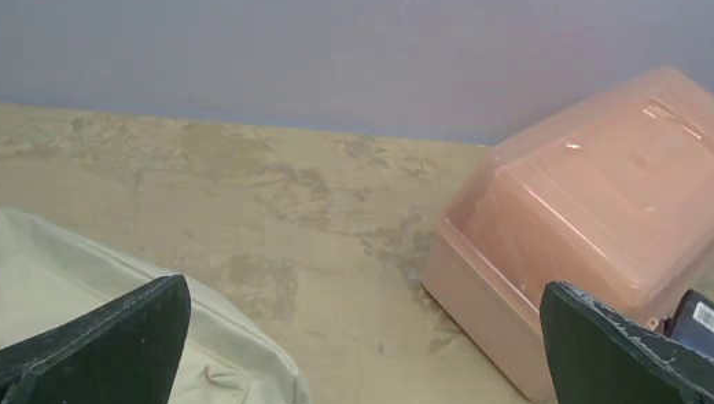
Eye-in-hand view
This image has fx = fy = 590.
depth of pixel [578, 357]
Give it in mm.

approximately 117 millimetres

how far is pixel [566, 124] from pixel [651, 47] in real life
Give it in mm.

approximately 331 millimetres

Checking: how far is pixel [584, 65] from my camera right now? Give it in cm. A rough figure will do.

approximately 82 centimetres

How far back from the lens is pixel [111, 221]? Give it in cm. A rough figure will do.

approximately 64 centimetres

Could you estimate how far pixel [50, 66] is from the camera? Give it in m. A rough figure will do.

approximately 0.70 metres

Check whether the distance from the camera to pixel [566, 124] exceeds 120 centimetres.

no

